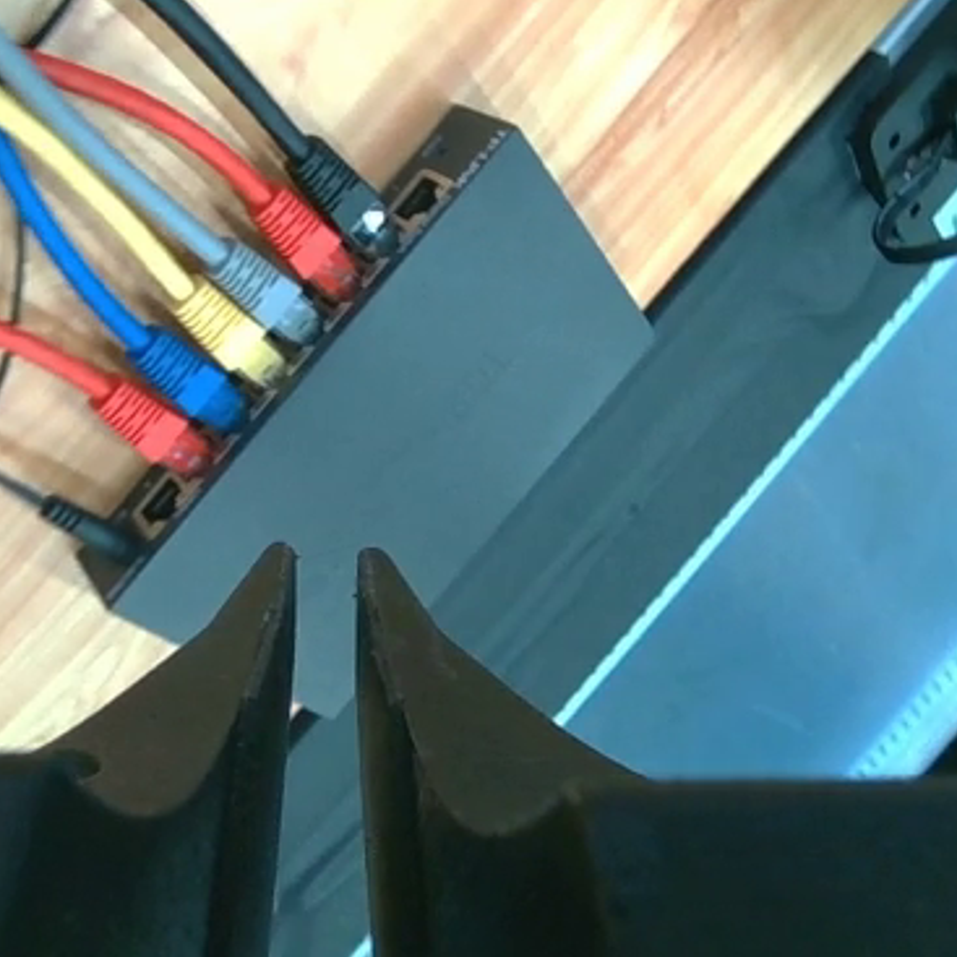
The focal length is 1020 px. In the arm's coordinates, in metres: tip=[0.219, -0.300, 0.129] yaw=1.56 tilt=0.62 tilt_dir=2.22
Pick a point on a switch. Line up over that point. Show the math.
Switch: at (483, 382)
Spot straight below the gripper: (94, 322)
Gap right in the image ≈ 0.107 m
Gap up in the image ≈ -0.037 m
Image right, in the arm's axes = (cos(yaw), sin(yaw)) = (cos(1.56), sin(1.56)) = (0.011, 1.000)
Image up, in the arm's axes = (-sin(yaw), cos(yaw)) = (-1.000, 0.011)
Move = gap right × image right + gap up × image up = 0.107 × (0.011, 1.000) + (-0.037) × (-1.000, 0.011) = (0.038, 0.107) m
Goal = tip + move = (0.219, -0.300) + (0.038, 0.107) = (0.257, -0.193) m
Distance to move = √(0.038² + 0.107²) = 0.114 m
Lined up already (within 0.02 m)? 0.114 ≥ 0.02, so no
